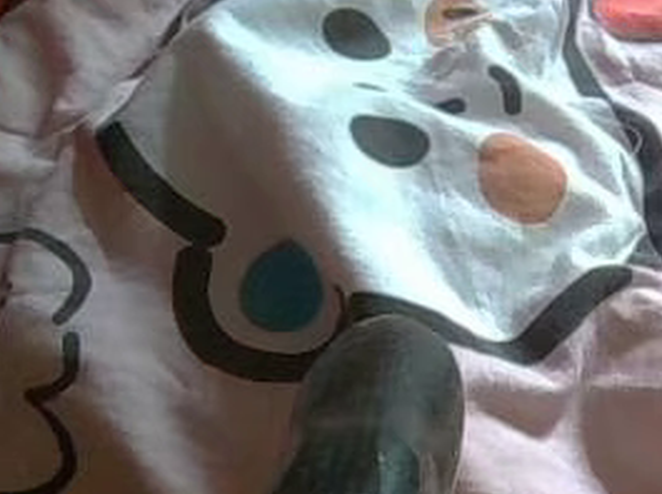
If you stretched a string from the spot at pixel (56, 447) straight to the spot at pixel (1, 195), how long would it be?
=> 3.6 in.
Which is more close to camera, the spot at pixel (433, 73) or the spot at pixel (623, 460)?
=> The spot at pixel (623, 460).
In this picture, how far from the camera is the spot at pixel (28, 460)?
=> 10.7 in.
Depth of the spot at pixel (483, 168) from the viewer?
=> 10.7 in.
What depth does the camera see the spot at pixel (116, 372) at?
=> 10.3 in.
